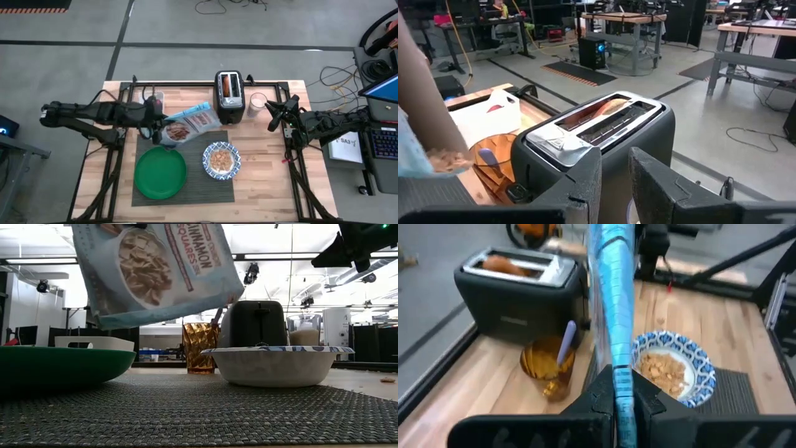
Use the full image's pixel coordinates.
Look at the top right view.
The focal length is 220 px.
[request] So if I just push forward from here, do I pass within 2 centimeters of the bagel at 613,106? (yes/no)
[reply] No
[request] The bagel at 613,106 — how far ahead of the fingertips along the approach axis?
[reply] Approximately 9.5 inches
